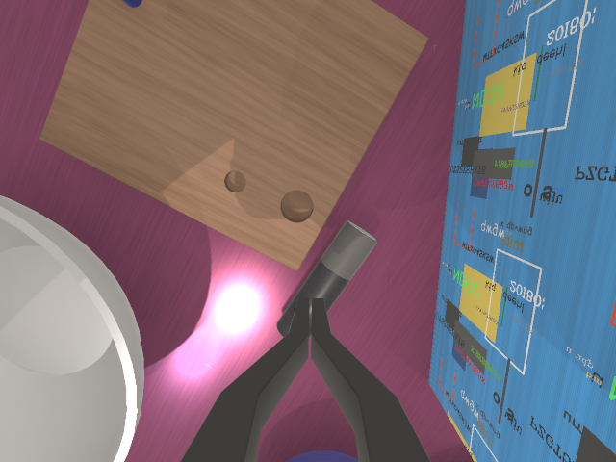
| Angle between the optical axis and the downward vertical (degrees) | 12° |
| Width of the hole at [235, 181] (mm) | 10 mm |
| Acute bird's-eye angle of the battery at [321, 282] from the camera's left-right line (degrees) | 57° |
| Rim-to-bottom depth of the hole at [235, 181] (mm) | 5 mm |
